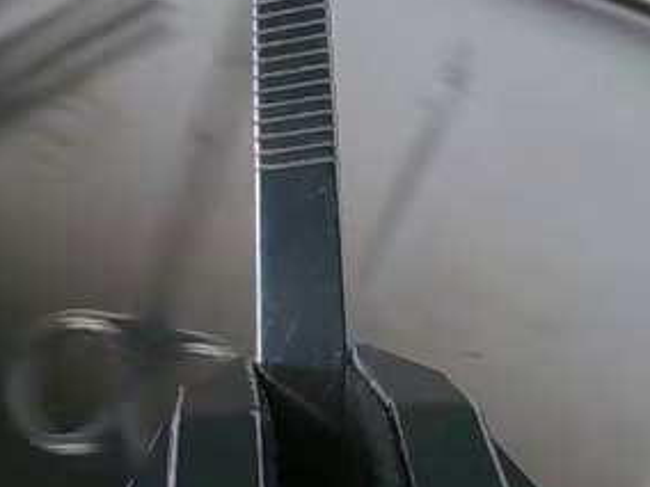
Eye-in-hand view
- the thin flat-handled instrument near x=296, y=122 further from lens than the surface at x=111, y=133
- No
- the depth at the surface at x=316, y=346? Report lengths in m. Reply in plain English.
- From where the picture was taken, the surface at x=316, y=346 is about 0.094 meters away.
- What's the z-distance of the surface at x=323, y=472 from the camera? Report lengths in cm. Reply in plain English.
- From where the picture was taken, the surface at x=323, y=472 is about 8.6 centimeters away.
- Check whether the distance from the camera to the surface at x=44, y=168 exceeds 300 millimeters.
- No
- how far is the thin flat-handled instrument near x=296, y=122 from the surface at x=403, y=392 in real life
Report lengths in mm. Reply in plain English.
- Measured in 3D, the distance from the surface at x=403, y=392 to the thin flat-handled instrument near x=296, y=122 is 39 millimeters.
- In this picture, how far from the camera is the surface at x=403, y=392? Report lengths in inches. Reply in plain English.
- The surface at x=403, y=392 appears at a camera distance of 3.3 inches.
